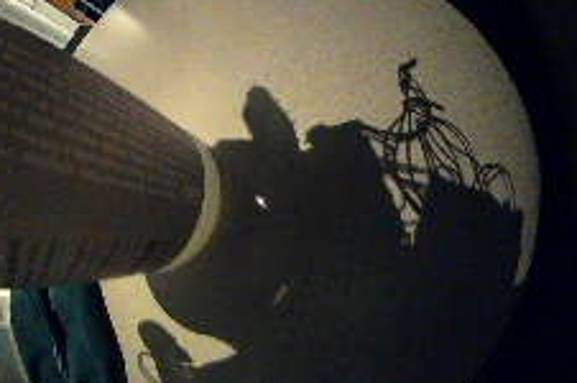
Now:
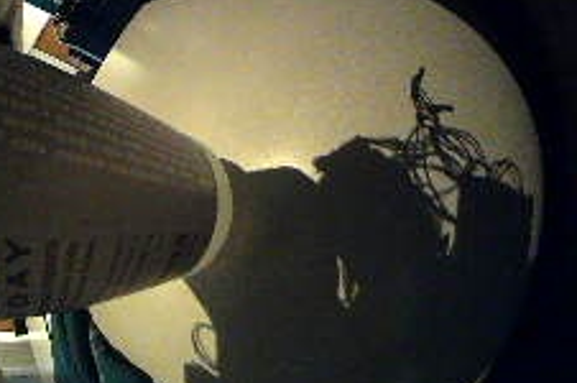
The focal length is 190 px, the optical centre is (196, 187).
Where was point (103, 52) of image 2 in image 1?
[106, 5]
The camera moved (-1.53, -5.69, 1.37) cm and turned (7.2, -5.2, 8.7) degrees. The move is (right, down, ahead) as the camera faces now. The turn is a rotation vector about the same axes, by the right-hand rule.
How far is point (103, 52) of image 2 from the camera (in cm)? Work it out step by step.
Match in image 1: (106, 5)
Lens distortion: too large to triangulate
Estimated depth ≈ 152.6 cm
